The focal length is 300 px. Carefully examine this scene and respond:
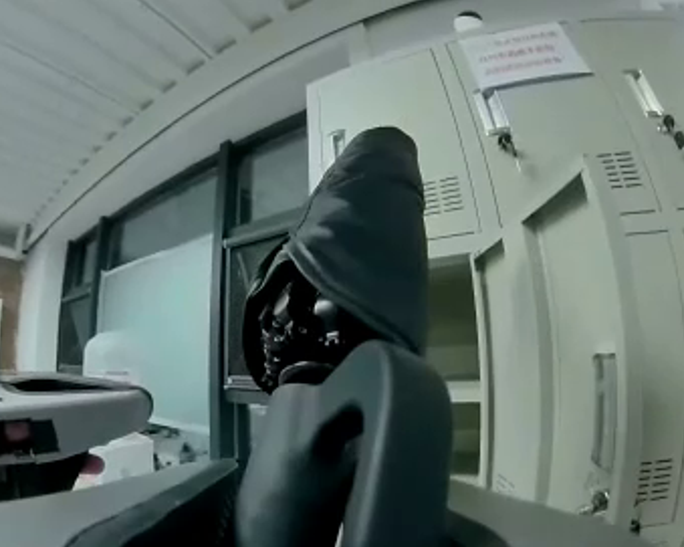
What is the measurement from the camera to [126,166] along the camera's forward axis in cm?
192.5

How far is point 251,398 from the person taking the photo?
1.38 metres

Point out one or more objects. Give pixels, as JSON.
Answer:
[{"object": "umbrella", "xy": [352, 253]}]

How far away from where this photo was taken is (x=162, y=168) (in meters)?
2.03

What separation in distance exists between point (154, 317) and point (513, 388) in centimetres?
218.9

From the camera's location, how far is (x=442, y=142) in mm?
518

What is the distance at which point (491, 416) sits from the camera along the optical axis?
0.39m

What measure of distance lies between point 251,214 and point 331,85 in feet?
4.08

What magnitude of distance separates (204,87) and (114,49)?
2.002ft

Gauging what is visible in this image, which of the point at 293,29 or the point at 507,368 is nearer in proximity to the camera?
the point at 507,368

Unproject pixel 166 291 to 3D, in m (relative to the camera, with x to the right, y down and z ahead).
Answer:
(-1.215, 0.107, 1.898)

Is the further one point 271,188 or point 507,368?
point 271,188

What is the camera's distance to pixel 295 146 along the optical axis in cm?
177.9

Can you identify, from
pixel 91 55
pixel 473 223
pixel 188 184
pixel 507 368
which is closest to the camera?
pixel 507 368

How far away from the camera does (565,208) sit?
0.26 m

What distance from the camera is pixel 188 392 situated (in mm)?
1605

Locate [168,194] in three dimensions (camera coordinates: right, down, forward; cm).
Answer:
(-140.4, -68.6, 224.9)

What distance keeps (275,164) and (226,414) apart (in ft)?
4.89
